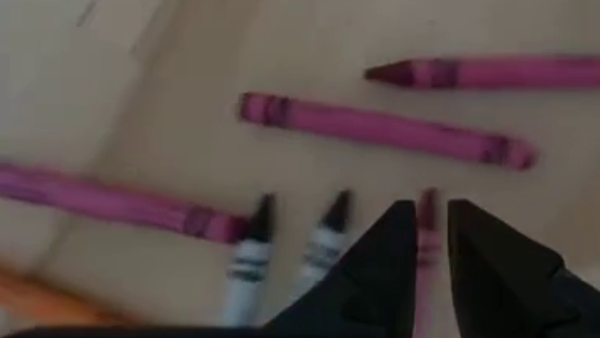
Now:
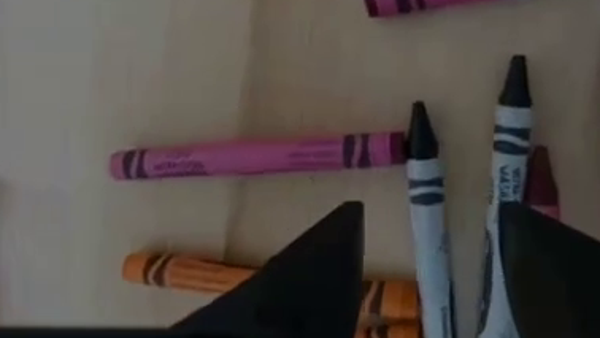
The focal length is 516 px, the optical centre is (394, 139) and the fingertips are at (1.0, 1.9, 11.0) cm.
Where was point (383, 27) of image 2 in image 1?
[247, 130]
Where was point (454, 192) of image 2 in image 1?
[272, 276]
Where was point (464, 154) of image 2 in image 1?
[287, 250]
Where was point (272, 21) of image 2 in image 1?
[154, 90]
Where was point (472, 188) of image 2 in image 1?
[283, 278]
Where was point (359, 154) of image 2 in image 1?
[199, 227]
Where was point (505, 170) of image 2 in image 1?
[308, 279]
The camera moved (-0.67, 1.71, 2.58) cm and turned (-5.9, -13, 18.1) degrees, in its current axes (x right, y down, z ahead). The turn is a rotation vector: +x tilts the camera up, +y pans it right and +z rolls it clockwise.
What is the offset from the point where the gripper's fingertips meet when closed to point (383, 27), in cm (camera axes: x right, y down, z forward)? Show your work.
In image 1: (247, 130)
Lens distortion: small
Without the rotation = (247, 130) rotated by (5.9, 13, -18.1) degrees = (362, 105)
Disparity in y = 105 - 27 = 78 px
Pixels from centre = 105 - 139 = -34 px
Depth = (focal length · move down - pixels from centre · move ahead) / disparity = (516 · 1.71 - (-34) · 2.58) / 78 = (882.36 - (-87.72)) / 78 = 970.08 / 78 = 12.4 cm
Right of the camera = (x - centre x) · depth / focal length = (383 - 394) · 12.4 / 516 = -0.3 cm
Down from the camera = (y - centre y) · depth / focal length = (27 - 139) · 12.4 / 516 = -2.7 cm
Offset = (right, down, depth) - fingertips = (-0.3, -2.7, 12.4) - (1.0, 1.9, 11.0) = (-1.3, -4.6, 1.4) cm
Is that point where the fingertips would close? no
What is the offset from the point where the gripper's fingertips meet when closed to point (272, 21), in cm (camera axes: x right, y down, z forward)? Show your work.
In image 1: (154, 90)
Lens distortion: small
Without the rotation = (154, 90) rotated by (5.9, 13, -18.1) degrees = (271, 97)
Disparity in y = 97 - 21 = 76 px
Pixels from centre = 97 - 139 = -42 px
Depth = (focal length · move down - pixels from centre · move ahead) / disparity = (516 · 1.71 - (-42) · 2.58) / 76 = (882.36 - (-108.36)) / 76 = 990.72 / 76 = 13.0 cm
Right of the camera = (x - centre x) · depth / focal length = (272 - 394) · 13.0 / 516 = -3.1 cm
Down from the camera = (y - centre y) · depth / focal length = (21 - 139) · 13.0 / 516 = -3.0 cm
Offset = (right, down, depth) - fingertips = (-3.1, -3.0, 13.0) - (1.0, 1.9, 11.0) = (-4.1, -4.9, 2.0) cm
Is that point where the fingertips would close? no
